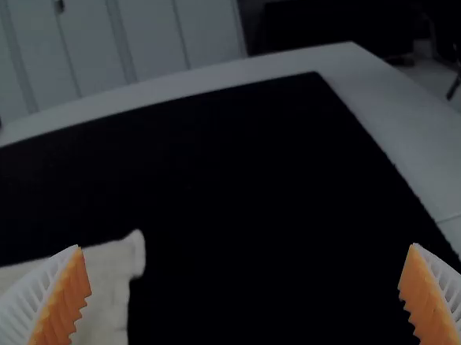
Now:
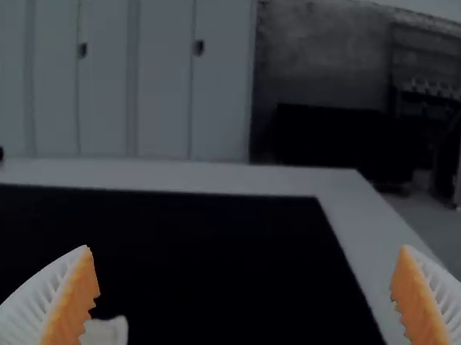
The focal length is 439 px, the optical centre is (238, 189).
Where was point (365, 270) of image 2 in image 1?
[381, 130]
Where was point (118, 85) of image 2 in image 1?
[103, 25]
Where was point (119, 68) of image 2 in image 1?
[100, 10]
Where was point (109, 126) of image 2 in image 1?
[104, 65]
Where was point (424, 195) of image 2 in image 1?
[429, 63]
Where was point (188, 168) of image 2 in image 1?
[184, 75]
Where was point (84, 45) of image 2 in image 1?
[60, 0]
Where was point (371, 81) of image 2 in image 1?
out of view
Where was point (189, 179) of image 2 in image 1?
[186, 85]
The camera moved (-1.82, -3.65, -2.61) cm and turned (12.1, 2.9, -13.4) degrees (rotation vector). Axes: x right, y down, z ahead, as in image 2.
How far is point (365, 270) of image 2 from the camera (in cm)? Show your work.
Same point in image 1: (381, 130)
Lens distortion: too large to triangulate
Depth by eye: about 65.7 cm
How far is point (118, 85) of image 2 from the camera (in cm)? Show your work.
Same point in image 1: (103, 25)
Lens distortion: too large to triangulate
Depth by eye: about 338.5 cm
